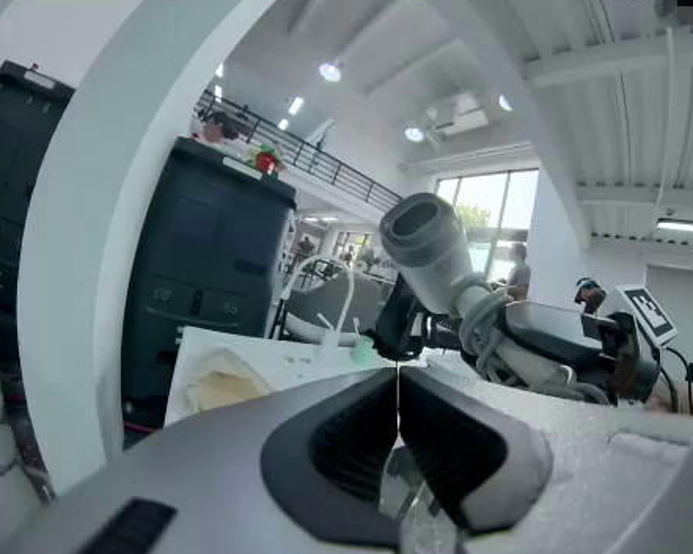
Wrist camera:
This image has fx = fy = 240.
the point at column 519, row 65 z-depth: 0.973 meters
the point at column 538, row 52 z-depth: 0.872 meters
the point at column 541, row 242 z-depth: 3.742 meters
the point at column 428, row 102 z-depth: 4.580 meters
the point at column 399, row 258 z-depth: 0.203 meters
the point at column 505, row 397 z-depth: 0.069 meters
